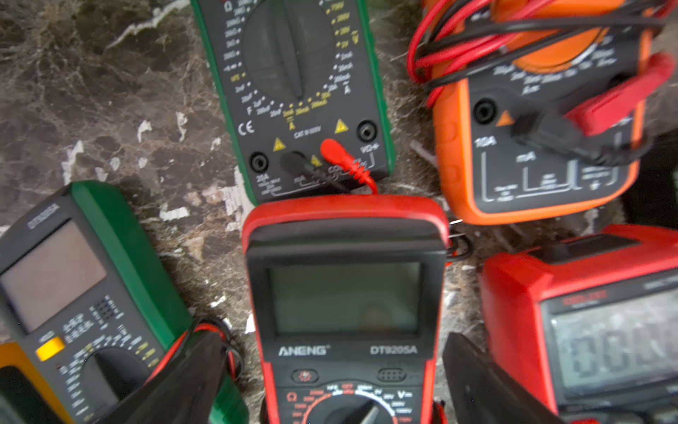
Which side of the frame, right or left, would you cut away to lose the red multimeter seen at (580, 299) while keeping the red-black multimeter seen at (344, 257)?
Right.
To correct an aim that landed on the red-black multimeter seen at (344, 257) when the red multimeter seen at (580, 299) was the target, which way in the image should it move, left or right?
Right.
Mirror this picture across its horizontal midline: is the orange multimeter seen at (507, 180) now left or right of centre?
Right.
